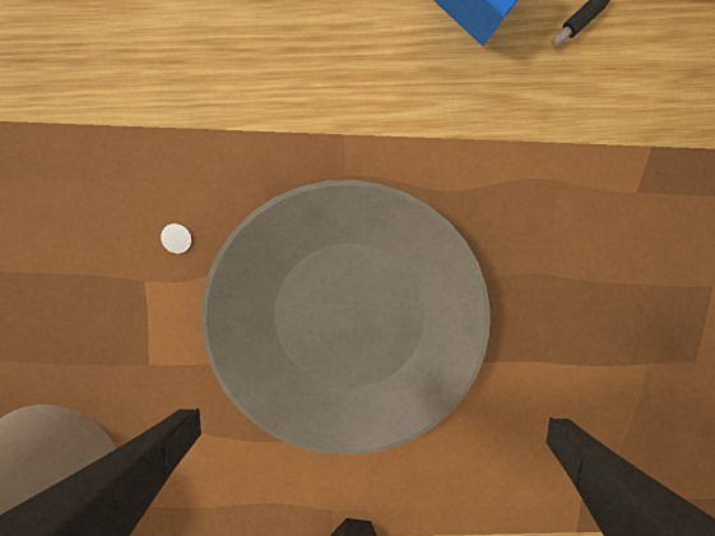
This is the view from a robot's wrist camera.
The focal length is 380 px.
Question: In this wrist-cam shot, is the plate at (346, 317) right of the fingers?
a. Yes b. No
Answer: b

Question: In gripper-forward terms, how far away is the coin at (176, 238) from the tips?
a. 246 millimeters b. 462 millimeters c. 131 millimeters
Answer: c

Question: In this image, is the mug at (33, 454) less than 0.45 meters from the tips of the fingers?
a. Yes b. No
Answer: a

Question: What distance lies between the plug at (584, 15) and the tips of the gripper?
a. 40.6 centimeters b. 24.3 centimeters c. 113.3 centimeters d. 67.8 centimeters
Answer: b

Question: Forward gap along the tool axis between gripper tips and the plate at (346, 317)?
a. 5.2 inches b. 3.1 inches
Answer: a

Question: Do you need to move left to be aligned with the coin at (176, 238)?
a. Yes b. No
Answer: a

